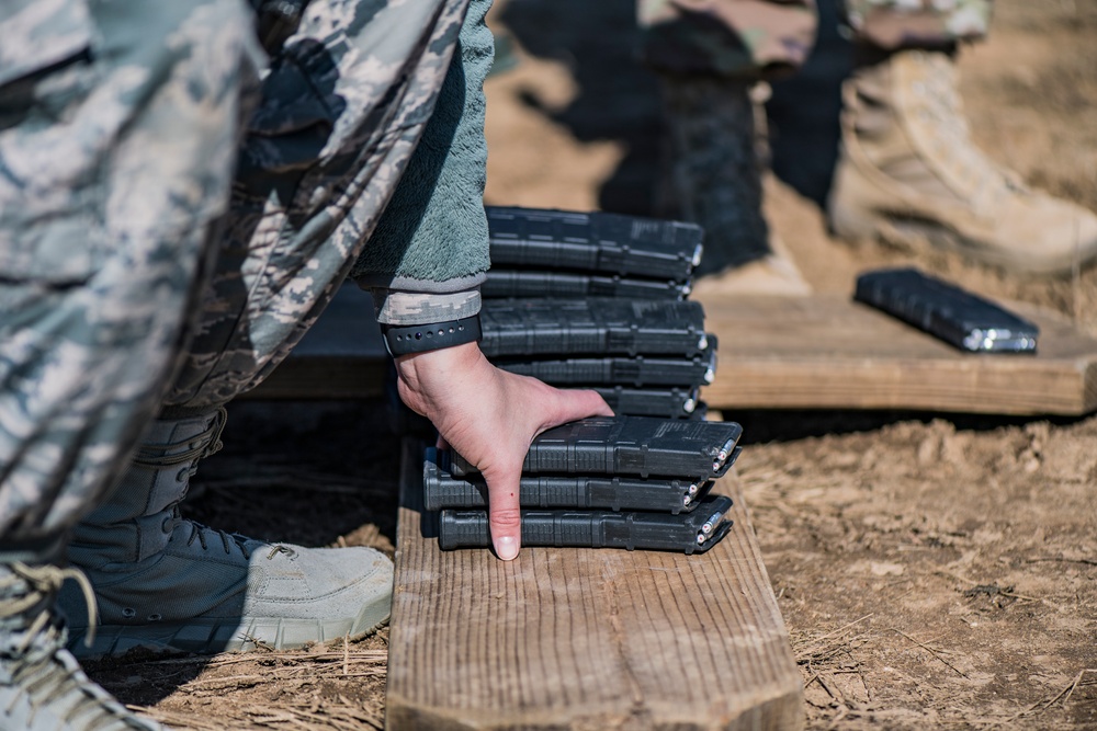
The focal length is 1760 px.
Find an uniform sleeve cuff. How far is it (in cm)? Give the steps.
Position in the image: (423, 306)
Edges: (373, 306), (479, 305)
Apparent size = sqrt((479 - 373)^2 + (306 - 305)^2) = 106 px
Actual size ≈ 6.4 cm
Distance from the camera = focal length * actual size / apparent size = 1760 * 6.4 / 106 = 106.3 cm
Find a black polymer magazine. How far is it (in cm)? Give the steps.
Position in the image: (598, 529)
Edges: (438, 532), (730, 527)
Apparent size = sqrt((730 - 438)^2 + (532 - 527)^2) = 292 px
Actual size ≈ 18.7 cm
Distance from the camera = focal length * actual size / apparent size = 1760 * 18.7 / 292 = 112.7 cm
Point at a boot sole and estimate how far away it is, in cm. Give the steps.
Position in the image: (224, 635)
Edges: (68, 646), (386, 621)
Apparent size = sqrt((386 - 68)^2 + (646 - 621)^2) = 319 px
Actual size ≈ 20.4 cm
Distance from the camera = focal length * actual size / apparent size = 1760 * 20.4 / 319 = 112.6 cm
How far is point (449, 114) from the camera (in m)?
1.045
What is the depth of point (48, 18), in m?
0.833
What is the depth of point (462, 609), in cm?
106.2
